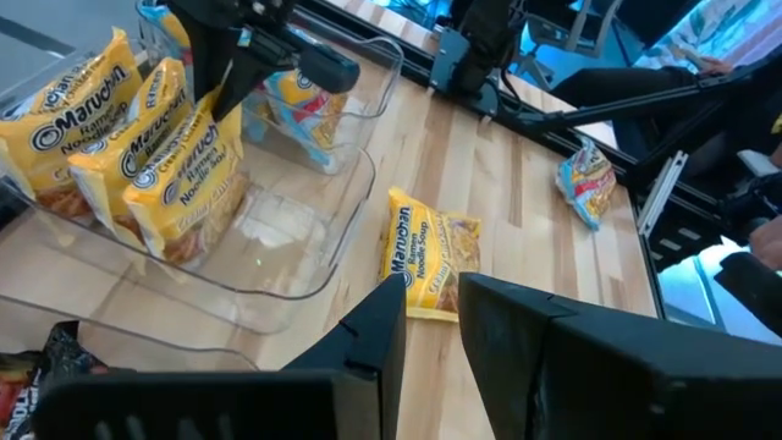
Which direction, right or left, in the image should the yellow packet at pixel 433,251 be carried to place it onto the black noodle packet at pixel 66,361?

Left

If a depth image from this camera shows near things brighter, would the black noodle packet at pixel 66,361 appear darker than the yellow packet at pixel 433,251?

No

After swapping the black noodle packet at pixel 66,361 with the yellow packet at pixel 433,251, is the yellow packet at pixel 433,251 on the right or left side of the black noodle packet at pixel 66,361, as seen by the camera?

Left

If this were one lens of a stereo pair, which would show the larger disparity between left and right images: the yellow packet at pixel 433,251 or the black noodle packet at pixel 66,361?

The black noodle packet

